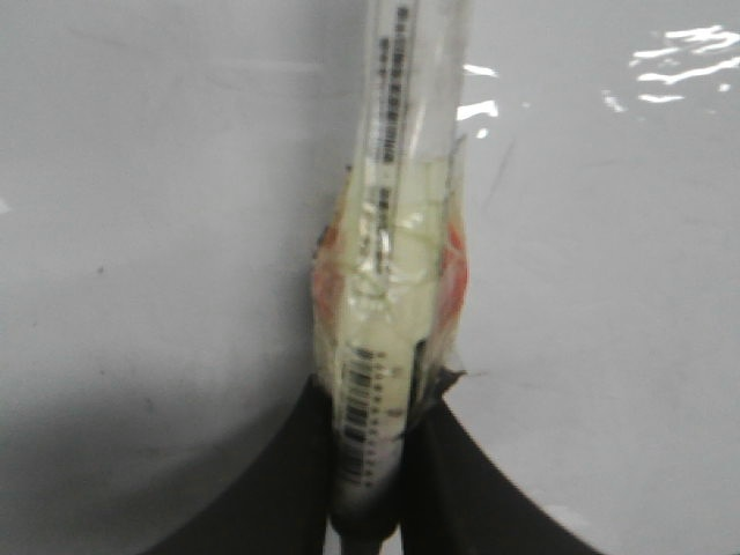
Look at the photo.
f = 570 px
- what depth is the point at (686, 275) at
- About 0.143 metres
- By how much does the camera's distance to the point at (109, 456) exceed its distance to the point at (449, 57)?
- About 0.051 metres
- Estimate the distance that separates the point at (279, 483) and the point at (686, 275).
- About 0.115 metres
- Say which is more distant from the camera: the point at (466, 374) or the point at (279, 483).
- The point at (466, 374)
- Which would the camera see as farther away: the point at (665, 244) or the point at (224, 143)?
- The point at (665, 244)
